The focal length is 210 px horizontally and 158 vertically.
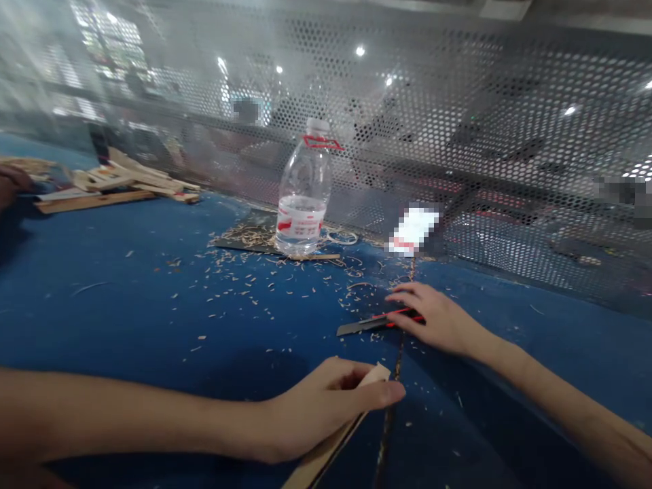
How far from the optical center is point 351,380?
0.641 ft

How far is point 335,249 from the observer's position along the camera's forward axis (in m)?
0.509

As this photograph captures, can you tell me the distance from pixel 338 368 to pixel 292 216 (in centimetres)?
30.1

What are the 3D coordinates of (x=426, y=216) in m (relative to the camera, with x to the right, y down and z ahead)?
(0.245, -0.090, 0.505)

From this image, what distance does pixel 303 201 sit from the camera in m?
0.453

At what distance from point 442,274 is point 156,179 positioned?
902 millimetres

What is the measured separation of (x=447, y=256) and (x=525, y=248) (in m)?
0.441

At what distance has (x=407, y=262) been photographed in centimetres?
51.5

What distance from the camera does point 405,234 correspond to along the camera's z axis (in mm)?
517

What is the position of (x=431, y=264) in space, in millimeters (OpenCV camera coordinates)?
(269, 66, 523)

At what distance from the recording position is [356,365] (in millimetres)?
208

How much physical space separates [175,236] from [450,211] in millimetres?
619

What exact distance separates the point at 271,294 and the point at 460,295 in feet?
1.271

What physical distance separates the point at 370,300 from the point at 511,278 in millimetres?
450

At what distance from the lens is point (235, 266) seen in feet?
1.365

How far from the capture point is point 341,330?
12.28 inches

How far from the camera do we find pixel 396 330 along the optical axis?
12.81 inches

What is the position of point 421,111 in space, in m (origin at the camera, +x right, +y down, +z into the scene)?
(0.996, -1.845, 2.201)
